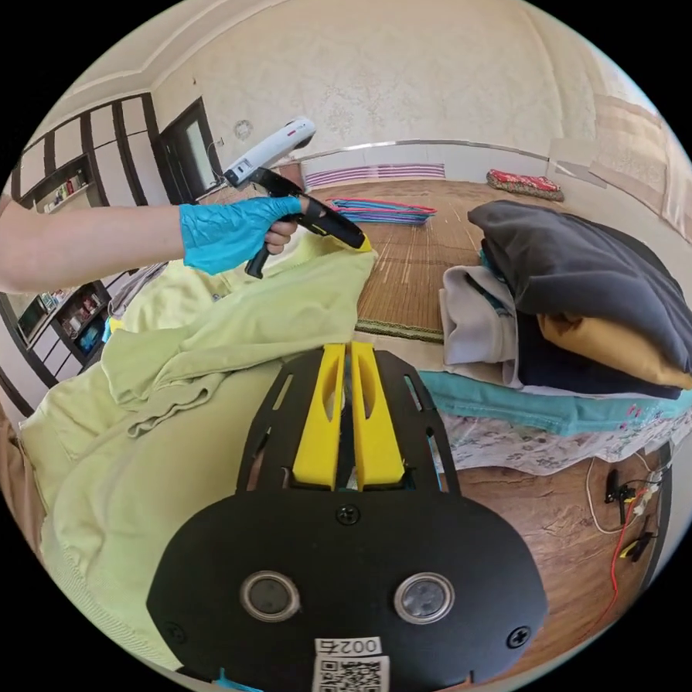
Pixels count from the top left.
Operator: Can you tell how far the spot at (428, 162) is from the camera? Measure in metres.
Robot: 1.64 metres.
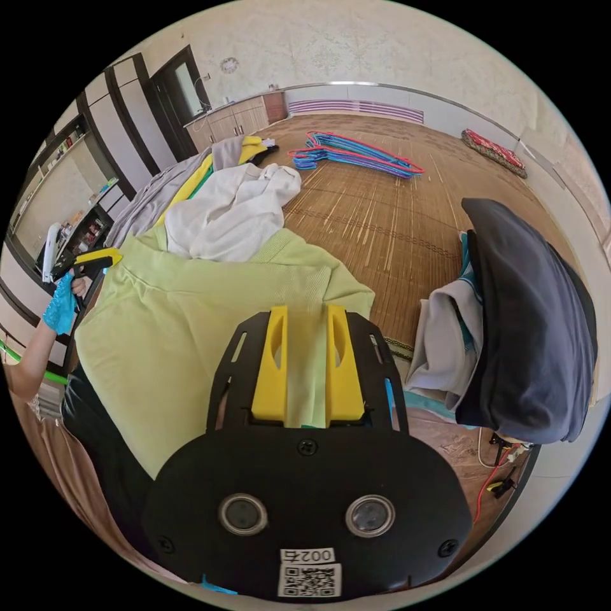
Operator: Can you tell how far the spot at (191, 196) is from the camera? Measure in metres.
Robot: 0.43 metres.
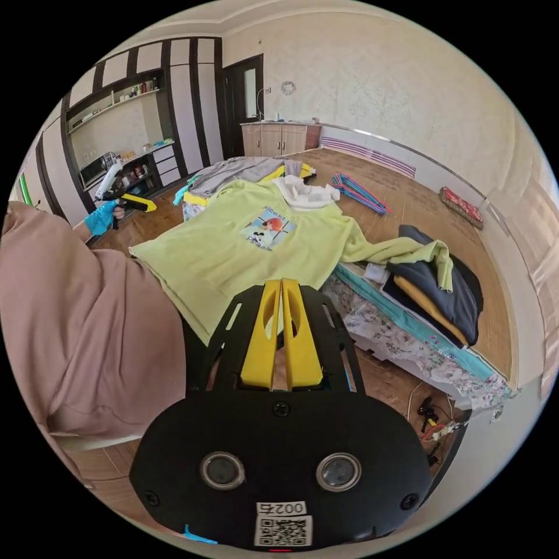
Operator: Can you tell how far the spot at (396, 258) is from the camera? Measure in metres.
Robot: 0.42 metres.
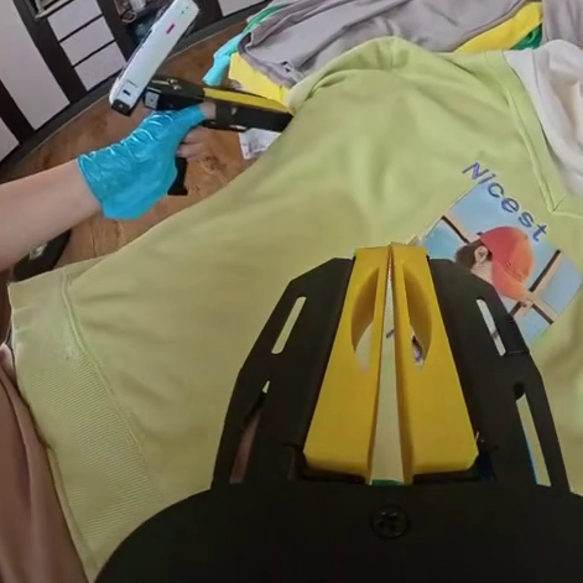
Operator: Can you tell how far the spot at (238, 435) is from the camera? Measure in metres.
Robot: 0.07 metres.
